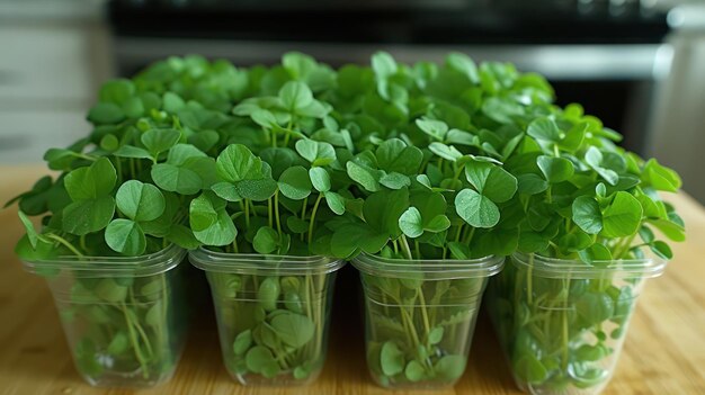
The distance of the clear plastic container located at (121,314) from the plastic container rim located at (112,263) is about 0.04 m.
Width-wise, the clear plastic container located at (121,314) comes in at 0.09 m.
The overall length of the round green leaf located at (88,215) works out to 0.03 m.
